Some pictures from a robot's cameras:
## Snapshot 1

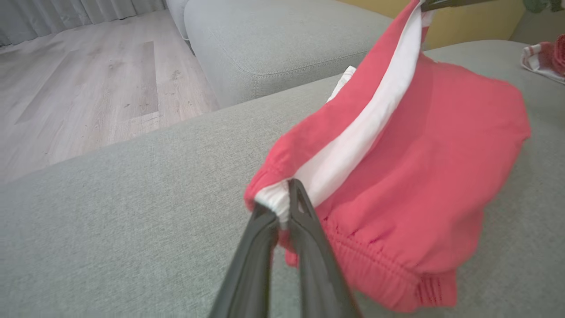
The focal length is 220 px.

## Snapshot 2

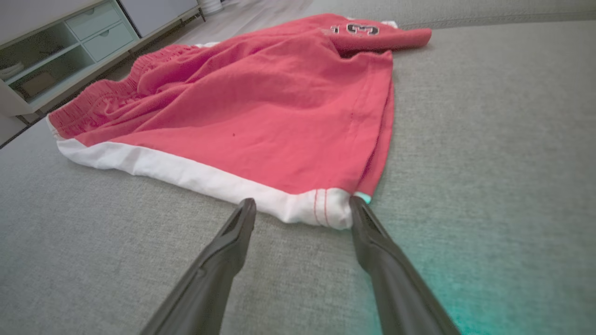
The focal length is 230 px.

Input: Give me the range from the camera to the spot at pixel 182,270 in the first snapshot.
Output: 14.1 cm
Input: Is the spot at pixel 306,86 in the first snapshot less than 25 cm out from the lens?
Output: no
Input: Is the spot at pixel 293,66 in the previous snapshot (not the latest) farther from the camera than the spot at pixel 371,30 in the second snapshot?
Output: yes
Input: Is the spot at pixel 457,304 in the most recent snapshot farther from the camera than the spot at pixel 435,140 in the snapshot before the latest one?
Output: no
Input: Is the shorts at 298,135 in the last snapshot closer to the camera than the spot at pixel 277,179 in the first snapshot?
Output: no
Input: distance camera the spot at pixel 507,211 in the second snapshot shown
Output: 9.0 cm
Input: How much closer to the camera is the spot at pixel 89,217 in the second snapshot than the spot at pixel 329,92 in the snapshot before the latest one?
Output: 14.5 cm
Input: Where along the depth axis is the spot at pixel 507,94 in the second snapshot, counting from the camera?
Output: 13.2 cm
